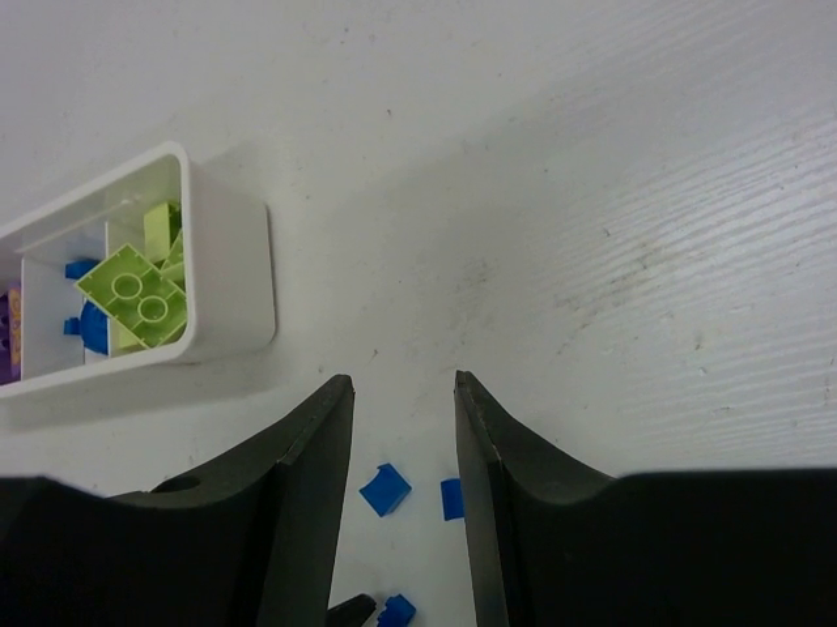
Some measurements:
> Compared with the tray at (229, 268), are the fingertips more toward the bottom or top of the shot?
bottom
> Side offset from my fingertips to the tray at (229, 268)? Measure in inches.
3.3 inches left
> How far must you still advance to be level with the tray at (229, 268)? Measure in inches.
3.5 inches
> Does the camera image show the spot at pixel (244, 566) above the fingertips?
no
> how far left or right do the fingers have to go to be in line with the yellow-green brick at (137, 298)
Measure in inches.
5.2 inches left
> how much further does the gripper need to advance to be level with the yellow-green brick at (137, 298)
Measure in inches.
3.4 inches
